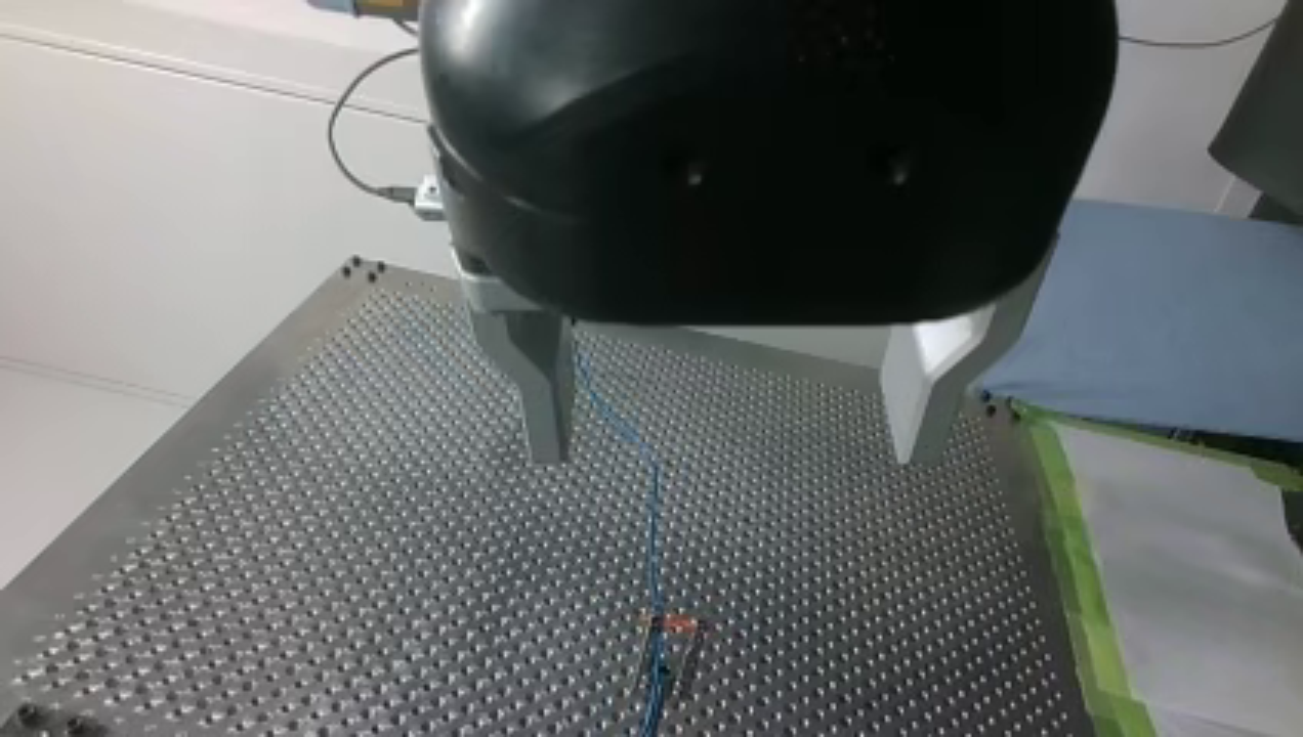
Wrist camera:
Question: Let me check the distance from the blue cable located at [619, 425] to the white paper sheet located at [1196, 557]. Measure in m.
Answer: 0.584 m

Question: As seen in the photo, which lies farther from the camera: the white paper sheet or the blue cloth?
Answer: The blue cloth

